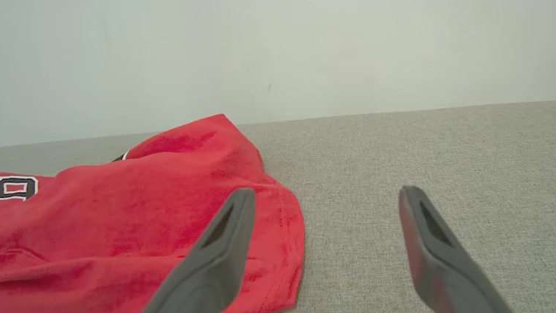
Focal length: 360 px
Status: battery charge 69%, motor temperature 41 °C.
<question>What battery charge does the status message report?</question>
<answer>69%</answer>
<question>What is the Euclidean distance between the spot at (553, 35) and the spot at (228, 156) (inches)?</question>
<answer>23.3</answer>
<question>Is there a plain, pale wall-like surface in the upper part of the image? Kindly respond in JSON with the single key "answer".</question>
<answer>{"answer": "yes"}</answer>
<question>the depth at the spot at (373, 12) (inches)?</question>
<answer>23.7</answer>
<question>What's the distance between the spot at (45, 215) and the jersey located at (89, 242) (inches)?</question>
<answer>1.4</answer>
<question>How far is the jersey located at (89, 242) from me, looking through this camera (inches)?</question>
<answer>10.1</answer>
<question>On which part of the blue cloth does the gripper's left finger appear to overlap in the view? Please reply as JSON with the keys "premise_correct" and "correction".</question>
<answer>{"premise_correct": false, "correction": "The cloth is red, not blue."}</answer>
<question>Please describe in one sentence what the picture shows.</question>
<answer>A piece of red fabric with a black and white marking at the left lies on a grey textured surface before a pale background, with two gripper fingers in the foreground.</answer>
